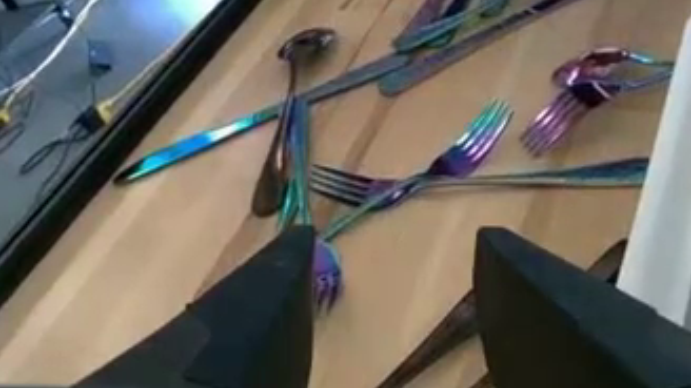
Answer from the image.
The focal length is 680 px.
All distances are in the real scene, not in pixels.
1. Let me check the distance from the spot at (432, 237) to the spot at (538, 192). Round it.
0.06 m
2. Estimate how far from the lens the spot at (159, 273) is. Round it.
0.42 m
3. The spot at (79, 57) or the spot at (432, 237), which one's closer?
the spot at (432, 237)
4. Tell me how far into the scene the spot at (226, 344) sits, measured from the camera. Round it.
0.07 m
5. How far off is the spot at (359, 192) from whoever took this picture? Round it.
0.40 m
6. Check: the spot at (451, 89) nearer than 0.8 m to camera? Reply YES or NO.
YES
